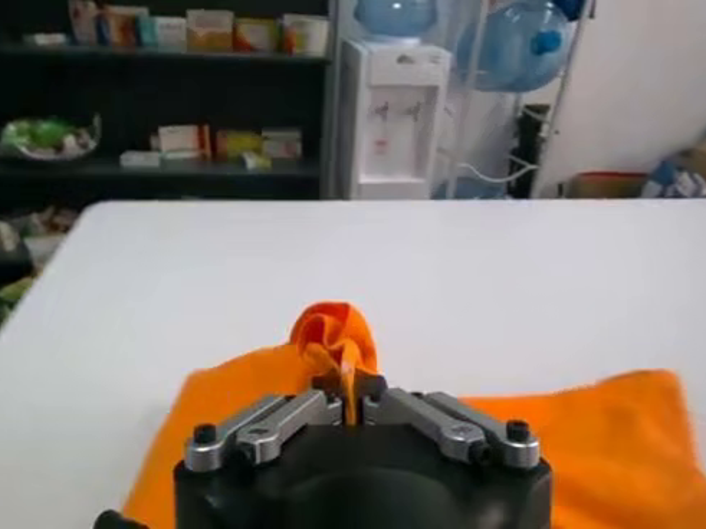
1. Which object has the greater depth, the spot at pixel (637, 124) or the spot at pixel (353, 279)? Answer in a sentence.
The spot at pixel (637, 124) is the more distant one.
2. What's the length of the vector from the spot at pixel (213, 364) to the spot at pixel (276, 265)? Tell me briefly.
~0.16 metres
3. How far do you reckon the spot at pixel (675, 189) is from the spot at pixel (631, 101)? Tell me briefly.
About 0.40 metres, straight-line.
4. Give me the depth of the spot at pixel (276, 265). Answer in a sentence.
The depth is 0.51 metres.
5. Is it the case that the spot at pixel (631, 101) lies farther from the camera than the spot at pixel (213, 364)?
Yep.
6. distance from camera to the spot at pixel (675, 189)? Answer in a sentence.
The spot at pixel (675, 189) sits about 2.02 metres away.
